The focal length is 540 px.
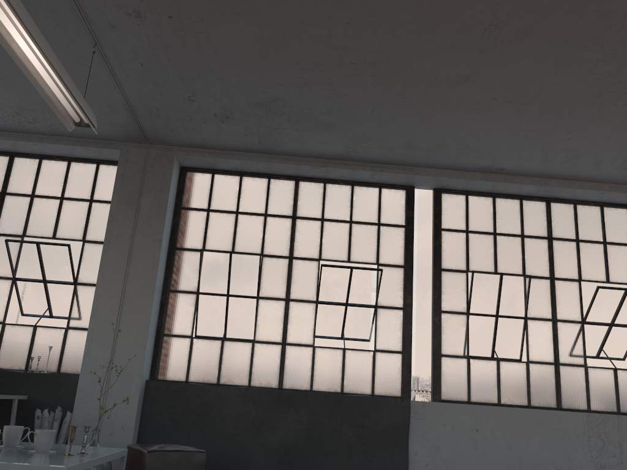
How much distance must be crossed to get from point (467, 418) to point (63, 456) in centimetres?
374

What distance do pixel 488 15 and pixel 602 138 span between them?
2.09 meters

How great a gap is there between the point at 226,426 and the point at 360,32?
361cm

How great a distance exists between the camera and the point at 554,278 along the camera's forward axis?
5.78 metres

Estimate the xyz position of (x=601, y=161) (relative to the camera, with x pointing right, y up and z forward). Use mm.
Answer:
(2820, 870, 5313)

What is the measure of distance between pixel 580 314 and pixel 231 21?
453 centimetres

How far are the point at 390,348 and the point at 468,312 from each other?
91 centimetres

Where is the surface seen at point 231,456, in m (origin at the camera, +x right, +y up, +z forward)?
(-0.75, -1.90, 5.00)

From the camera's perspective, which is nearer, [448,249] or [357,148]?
[357,148]

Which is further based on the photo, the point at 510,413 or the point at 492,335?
the point at 492,335

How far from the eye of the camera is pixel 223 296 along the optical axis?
5.57m

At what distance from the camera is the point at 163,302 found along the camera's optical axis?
18.0 ft

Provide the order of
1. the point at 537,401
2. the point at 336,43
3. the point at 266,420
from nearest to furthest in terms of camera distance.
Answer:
the point at 336,43, the point at 266,420, the point at 537,401

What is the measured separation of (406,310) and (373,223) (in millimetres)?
995

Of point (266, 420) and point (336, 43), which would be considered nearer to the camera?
point (336, 43)

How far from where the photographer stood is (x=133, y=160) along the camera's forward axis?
5566 mm

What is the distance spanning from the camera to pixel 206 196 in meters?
5.84

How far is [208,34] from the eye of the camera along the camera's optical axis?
3.86m

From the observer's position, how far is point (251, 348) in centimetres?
542

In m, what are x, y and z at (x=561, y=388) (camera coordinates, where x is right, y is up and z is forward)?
(2.51, -1.41, 5.50)

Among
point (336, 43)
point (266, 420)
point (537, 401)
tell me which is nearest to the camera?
point (336, 43)

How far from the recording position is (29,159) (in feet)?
19.2

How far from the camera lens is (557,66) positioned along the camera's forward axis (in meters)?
3.94
